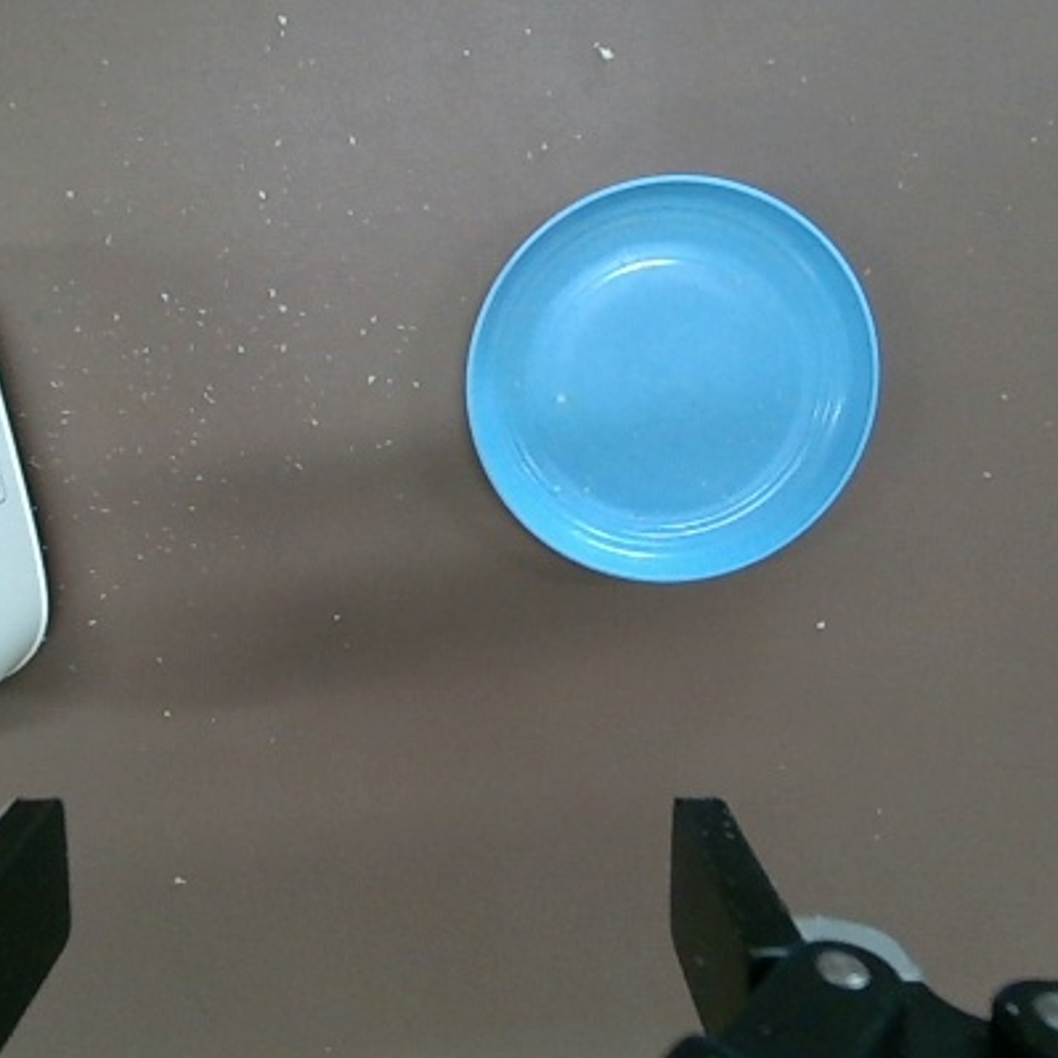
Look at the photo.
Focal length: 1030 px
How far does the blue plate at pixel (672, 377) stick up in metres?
approx. 0.021 m

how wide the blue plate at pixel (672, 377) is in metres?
approx. 0.197 m

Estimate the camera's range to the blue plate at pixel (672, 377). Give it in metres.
approx. 0.511 m

